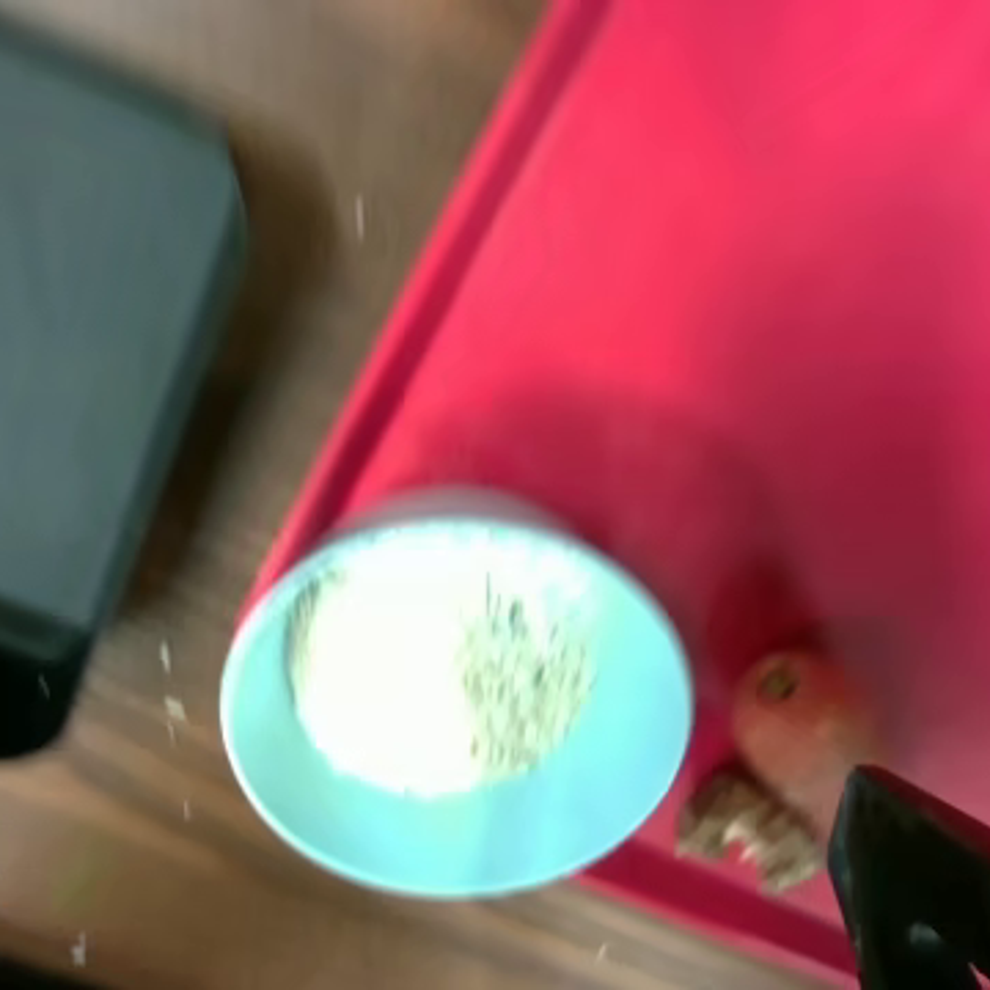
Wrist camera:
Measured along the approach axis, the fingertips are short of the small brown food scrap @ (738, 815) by 132 millimetres.
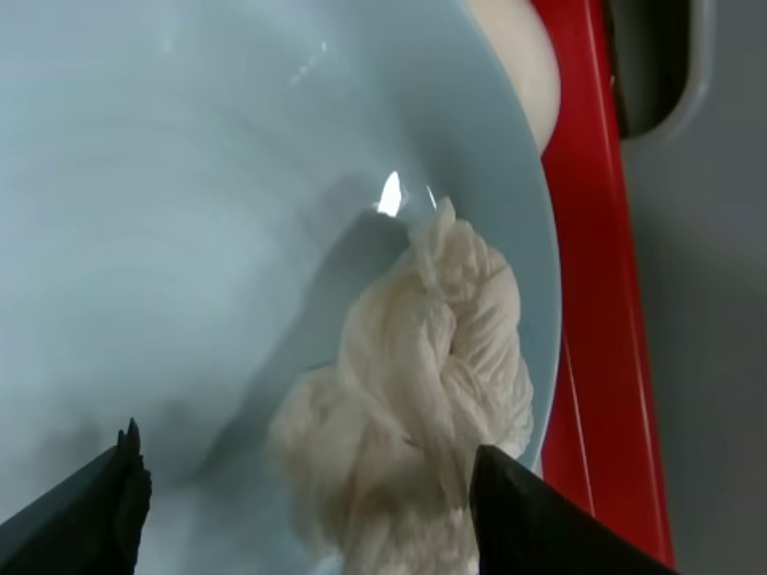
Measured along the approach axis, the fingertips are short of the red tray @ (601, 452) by 44 millimetres.
